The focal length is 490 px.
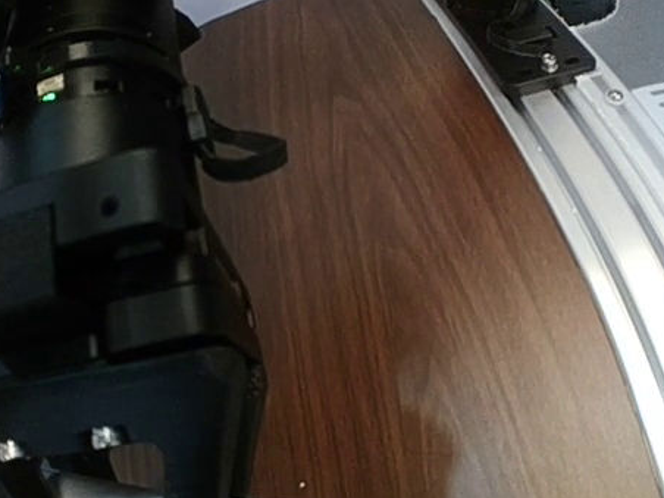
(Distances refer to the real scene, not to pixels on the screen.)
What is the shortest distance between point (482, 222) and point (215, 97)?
0.239 metres

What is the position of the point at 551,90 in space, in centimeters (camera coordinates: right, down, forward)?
(14.0, -10.3, 28.7)

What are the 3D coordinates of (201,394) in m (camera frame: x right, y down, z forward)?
(-0.021, 0.023, 0.075)

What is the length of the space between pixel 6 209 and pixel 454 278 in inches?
8.22

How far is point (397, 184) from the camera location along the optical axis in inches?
11.06

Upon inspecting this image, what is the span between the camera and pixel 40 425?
0.073m

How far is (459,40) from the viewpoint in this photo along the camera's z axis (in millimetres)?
336

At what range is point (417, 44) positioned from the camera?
344 millimetres

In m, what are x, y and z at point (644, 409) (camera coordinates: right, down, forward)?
(0.139, 0.066, 0.181)

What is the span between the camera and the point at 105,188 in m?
0.066

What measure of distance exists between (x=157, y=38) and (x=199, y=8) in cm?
41.0

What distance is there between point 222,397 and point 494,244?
19.8 centimetres

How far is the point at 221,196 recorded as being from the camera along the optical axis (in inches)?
12.48

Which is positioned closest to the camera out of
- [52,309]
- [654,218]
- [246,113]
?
[52,309]

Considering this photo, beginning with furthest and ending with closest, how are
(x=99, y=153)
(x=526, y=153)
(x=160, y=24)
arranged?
(x=526, y=153) → (x=160, y=24) → (x=99, y=153)

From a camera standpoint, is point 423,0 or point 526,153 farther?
point 423,0

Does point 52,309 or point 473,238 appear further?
point 473,238

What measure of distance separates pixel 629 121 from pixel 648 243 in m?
0.085

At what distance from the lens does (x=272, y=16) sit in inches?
16.77

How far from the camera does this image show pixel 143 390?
74 mm

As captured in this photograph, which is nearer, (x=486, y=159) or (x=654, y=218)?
(x=654, y=218)

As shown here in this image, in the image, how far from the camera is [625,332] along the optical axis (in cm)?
20.1

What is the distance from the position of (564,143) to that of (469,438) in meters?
0.174
